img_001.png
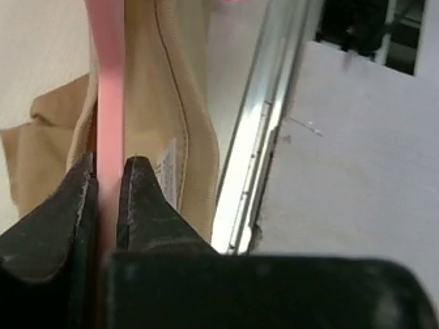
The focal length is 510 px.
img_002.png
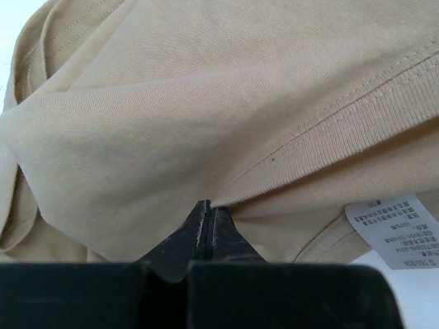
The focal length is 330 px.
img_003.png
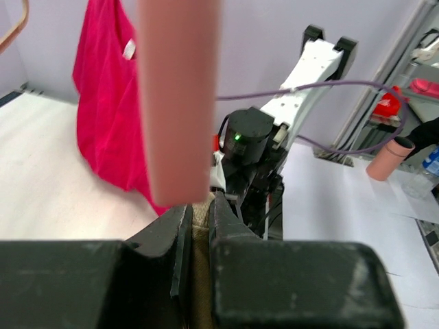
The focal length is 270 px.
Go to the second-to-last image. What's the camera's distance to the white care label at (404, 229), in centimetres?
16.0
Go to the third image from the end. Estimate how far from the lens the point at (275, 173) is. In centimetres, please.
51.6
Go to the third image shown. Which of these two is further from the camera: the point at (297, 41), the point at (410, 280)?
point at (297, 41)
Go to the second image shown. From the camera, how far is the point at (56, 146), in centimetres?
13.2
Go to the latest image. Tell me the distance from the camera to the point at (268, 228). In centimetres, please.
62.4
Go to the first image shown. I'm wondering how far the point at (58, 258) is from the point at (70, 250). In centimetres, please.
0.5
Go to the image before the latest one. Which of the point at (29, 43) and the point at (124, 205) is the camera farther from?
point at (29, 43)
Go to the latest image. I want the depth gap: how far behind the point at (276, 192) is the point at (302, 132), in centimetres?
14.8
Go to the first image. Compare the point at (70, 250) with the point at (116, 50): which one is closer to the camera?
point at (70, 250)
